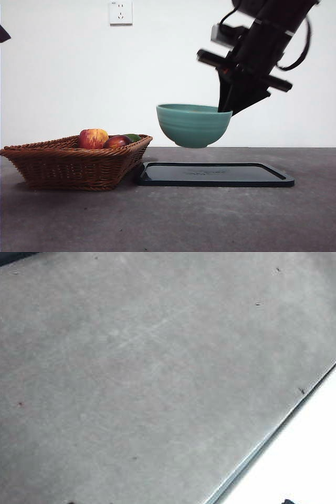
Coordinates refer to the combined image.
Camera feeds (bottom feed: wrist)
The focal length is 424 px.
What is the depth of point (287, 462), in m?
0.394
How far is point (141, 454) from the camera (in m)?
0.332
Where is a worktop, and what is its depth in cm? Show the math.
Location: (136, 373)
Opposite edges: (13, 263), (224, 479)
Size in pixels = sqrt((224 - 13)^2 + (479 - 263)^2) = 302 px
Physical size ≈ 24.7 cm
Depth = focal length * physical size / size in pixels = 424 * 24.7 / 302 = 34.7 cm
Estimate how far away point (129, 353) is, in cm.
36.3
